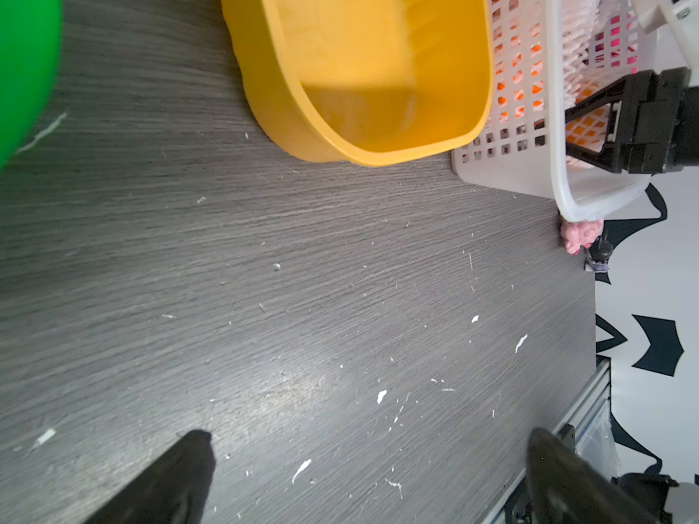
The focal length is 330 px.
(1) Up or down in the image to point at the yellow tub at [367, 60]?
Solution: Up
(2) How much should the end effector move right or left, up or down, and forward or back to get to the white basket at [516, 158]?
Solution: Right by 11.2 cm, up by 4.6 cm, forward by 17.9 cm
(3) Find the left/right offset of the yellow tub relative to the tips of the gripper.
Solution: Right by 0.5 cm
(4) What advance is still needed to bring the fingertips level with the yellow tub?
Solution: Around 20.0 cm
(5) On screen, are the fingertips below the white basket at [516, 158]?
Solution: Yes
